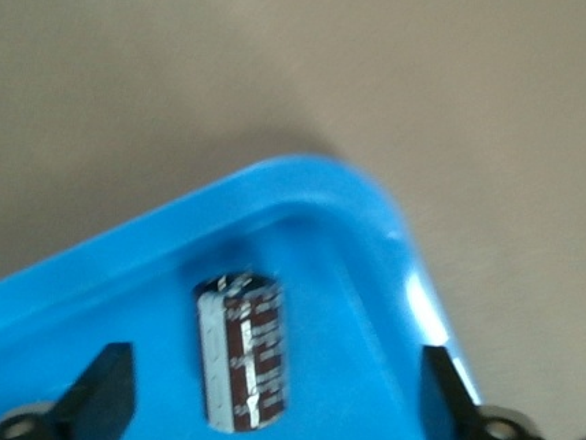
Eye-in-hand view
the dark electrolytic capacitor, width 28 millimeters.
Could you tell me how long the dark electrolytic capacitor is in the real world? 55 millimeters.
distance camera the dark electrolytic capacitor 180 millimeters.
